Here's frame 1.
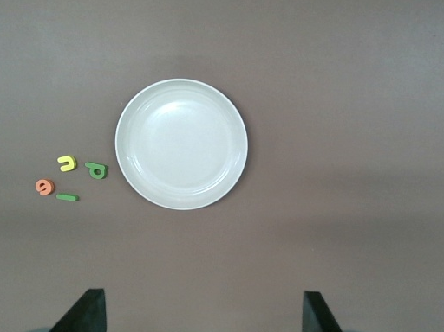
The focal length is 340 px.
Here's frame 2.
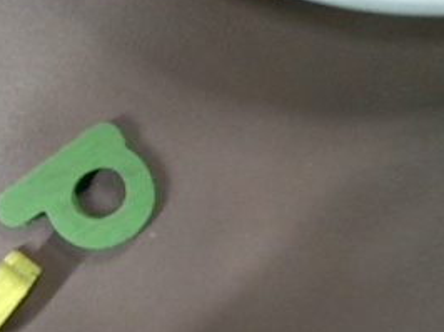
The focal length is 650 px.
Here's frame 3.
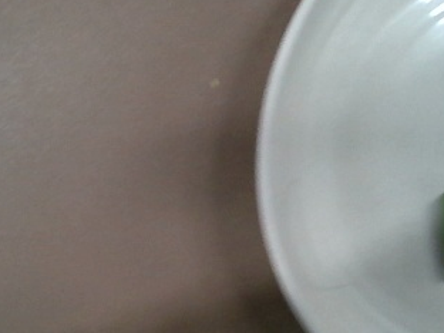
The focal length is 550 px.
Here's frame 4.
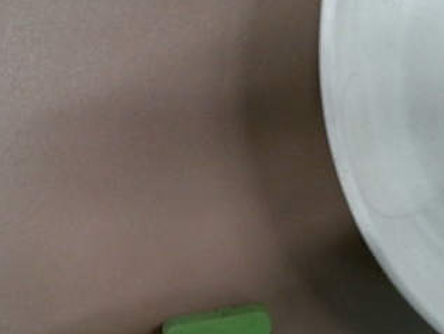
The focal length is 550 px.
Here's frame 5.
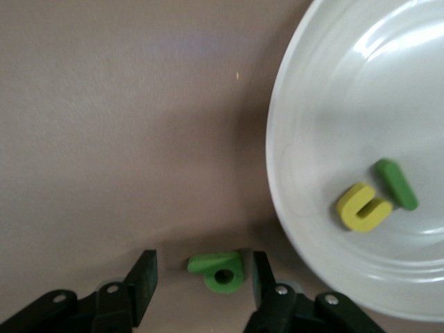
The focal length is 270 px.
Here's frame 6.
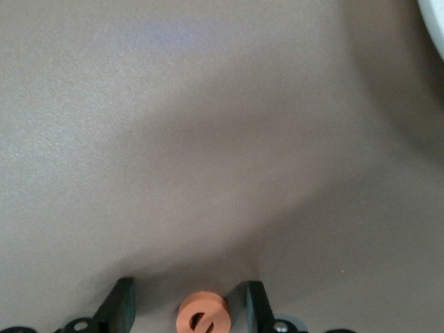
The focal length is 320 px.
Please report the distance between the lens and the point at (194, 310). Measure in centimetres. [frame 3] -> Around 20.8 centimetres.
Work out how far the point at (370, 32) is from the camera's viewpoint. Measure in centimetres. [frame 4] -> Around 15.0 centimetres.
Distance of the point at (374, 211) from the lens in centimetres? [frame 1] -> Around 53.6 centimetres.
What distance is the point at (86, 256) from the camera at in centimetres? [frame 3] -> Around 20.4 centimetres.
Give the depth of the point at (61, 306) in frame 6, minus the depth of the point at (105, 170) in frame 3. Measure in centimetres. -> -5.2 centimetres.
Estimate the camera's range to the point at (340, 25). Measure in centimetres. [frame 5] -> Around 12.7 centimetres.
